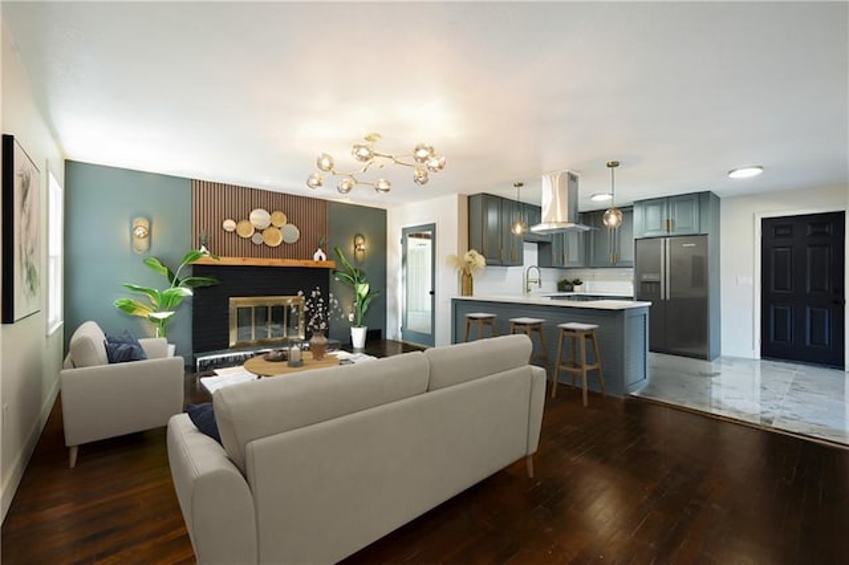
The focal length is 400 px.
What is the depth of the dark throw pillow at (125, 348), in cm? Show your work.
Edge pixels: (105, 349), (144, 349)
Real size ~ 28.2 cm
Apparent size = 144 - 105 = 39 px
Depth = focal length * real size / apparent size = 400 * 28.2 / 39 = 289.2 cm
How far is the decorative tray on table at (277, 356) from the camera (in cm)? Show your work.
Edge pixels: (263, 356), (287, 356)
Real size ~ 22.3 cm
Apparent size = 287 - 263 = 24 px
Depth = focal length * real size / apparent size = 400 * 22.3 / 24 = 371.7 cm
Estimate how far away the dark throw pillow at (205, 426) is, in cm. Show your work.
Edge pixels: (210, 402), (220, 444)
Real size ~ 18.0 cm
Apparent size = sqrt((220 - 210)**2 + (444 - 402)**2) = 43 px
Depth = focal length * real size / apparent size = 400 * 18.0 / 43 = 167.4 cm
